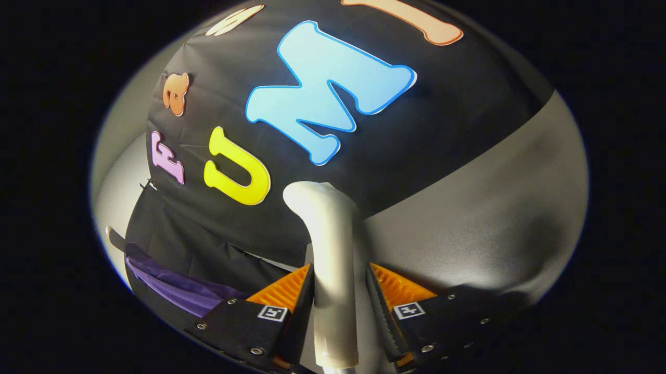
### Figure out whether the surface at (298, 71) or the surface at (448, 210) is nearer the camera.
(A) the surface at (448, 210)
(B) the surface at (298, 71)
(A)

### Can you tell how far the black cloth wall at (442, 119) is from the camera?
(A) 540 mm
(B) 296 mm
(B)

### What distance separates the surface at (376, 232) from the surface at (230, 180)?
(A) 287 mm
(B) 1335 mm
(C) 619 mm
(C)

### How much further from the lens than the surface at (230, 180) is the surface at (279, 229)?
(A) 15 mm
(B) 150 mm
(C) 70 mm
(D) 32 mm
(B)

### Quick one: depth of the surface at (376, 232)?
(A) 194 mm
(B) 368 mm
(A)

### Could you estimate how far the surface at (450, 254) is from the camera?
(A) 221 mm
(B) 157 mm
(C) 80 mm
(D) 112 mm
(D)

